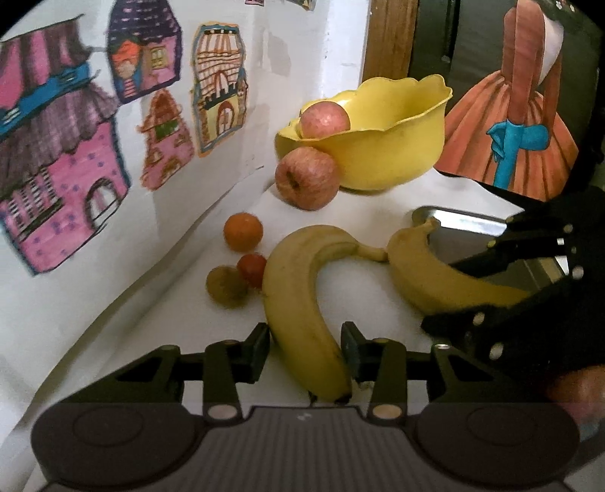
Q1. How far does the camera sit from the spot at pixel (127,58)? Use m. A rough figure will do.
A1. Approximately 0.09 m

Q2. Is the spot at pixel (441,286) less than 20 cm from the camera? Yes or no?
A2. Yes

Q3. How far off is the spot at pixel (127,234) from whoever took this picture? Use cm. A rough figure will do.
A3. Approximately 14 cm

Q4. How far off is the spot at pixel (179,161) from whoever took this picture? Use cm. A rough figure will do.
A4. Approximately 16 cm

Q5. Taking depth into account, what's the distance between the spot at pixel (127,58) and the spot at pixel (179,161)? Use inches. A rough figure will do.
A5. Approximately 3 in

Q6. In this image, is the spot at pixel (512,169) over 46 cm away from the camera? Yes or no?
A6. Yes

